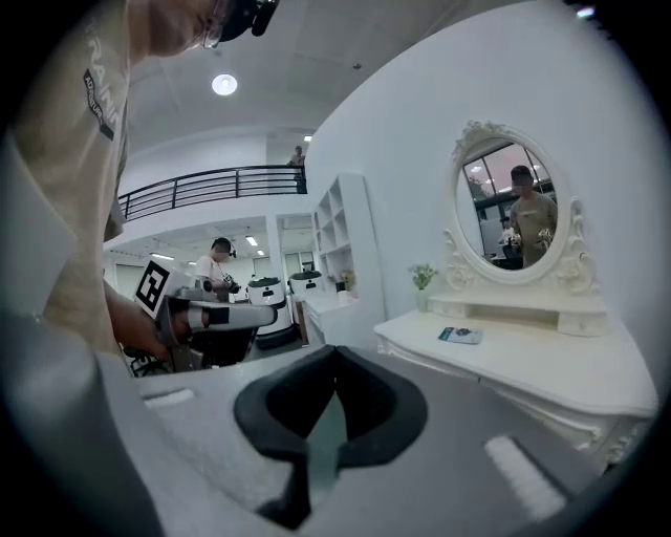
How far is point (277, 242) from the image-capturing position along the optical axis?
323.2 centimetres

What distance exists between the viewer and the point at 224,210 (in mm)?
2923

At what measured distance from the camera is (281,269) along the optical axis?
3.22 m

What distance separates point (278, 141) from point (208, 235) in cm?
323.6

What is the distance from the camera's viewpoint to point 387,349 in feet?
2.21

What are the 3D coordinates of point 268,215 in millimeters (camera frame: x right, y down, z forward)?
(-1442, -1079, 3193)

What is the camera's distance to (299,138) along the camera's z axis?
3.76 meters

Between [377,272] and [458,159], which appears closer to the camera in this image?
[458,159]

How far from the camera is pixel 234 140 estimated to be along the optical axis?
311.5 cm

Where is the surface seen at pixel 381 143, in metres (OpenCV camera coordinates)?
(0.374, -1.015, 1.101)

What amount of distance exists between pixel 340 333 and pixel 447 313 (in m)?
0.86

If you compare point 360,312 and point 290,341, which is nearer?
point 360,312

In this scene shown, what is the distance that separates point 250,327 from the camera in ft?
0.53

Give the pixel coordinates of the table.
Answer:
[524, 362]

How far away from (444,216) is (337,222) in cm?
103.2

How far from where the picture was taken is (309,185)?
3.20 metres

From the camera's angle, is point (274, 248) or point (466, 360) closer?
point (466, 360)

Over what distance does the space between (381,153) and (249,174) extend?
3.40 meters
